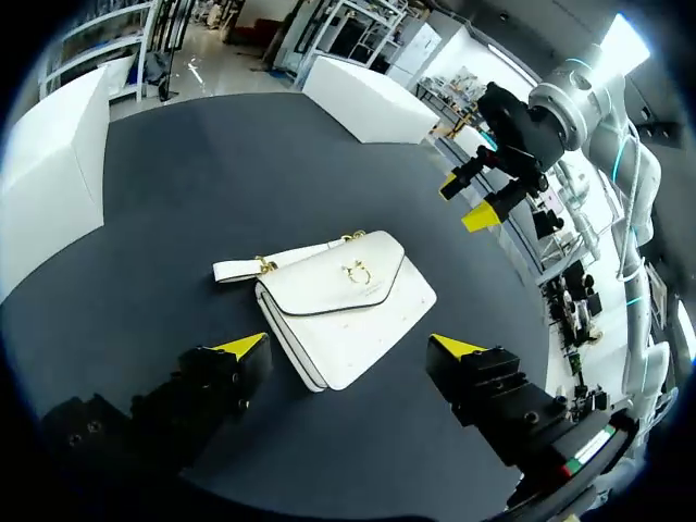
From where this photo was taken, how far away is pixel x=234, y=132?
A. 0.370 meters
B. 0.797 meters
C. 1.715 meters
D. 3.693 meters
A. 0.370 meters
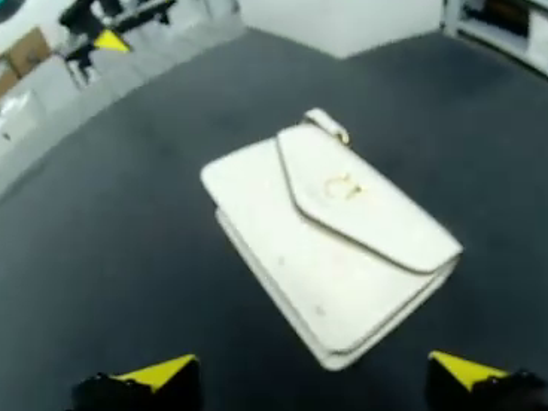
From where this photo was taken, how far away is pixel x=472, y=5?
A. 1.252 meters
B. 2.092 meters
B. 2.092 meters
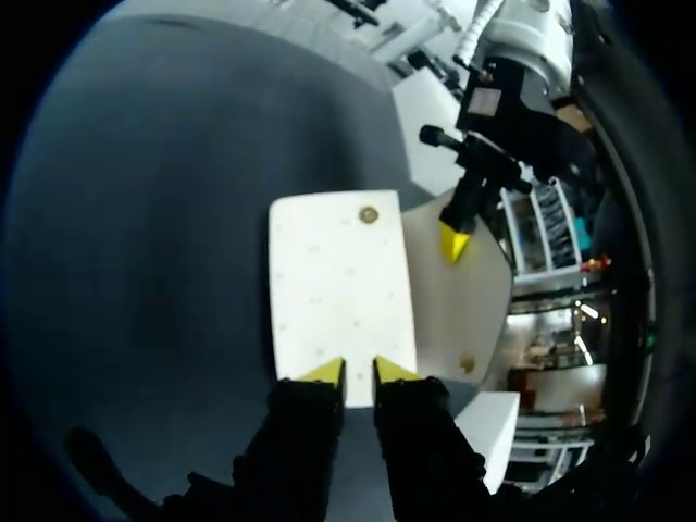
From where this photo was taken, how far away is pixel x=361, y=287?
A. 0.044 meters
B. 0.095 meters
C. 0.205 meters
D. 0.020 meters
C. 0.205 meters
